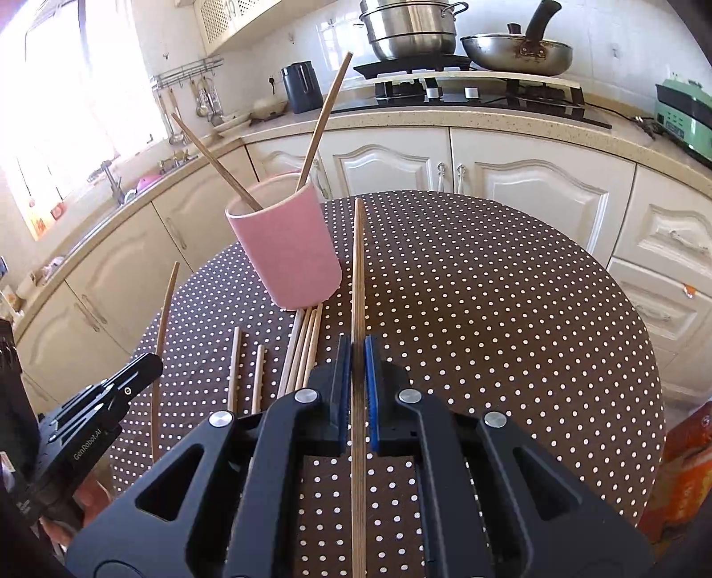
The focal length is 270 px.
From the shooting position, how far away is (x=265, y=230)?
0.205 meters

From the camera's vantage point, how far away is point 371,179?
72.4 cm

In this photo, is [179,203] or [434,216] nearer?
[434,216]

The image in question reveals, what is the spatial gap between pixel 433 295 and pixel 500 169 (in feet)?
1.347

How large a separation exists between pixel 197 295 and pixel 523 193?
0.616 m

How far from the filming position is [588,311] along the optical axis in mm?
179

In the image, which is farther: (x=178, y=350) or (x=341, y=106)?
(x=341, y=106)

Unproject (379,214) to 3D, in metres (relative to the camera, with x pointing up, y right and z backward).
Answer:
(0.081, 0.030, -0.370)

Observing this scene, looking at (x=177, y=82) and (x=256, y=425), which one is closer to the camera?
(x=256, y=425)

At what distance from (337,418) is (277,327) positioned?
7.67 inches

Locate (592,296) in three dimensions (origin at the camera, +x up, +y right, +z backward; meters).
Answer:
(-0.022, 0.220, -0.188)

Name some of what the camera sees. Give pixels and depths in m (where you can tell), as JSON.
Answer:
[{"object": "cup", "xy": [289, 249], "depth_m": 0.221}, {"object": "orange bag", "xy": [685, 467]}]

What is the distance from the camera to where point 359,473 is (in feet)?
0.312

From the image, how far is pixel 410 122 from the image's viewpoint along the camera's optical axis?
531 millimetres

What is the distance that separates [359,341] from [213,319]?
0.224 m

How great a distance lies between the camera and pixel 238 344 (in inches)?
9.46

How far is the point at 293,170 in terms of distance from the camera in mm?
895

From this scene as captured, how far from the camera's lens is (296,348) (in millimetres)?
223
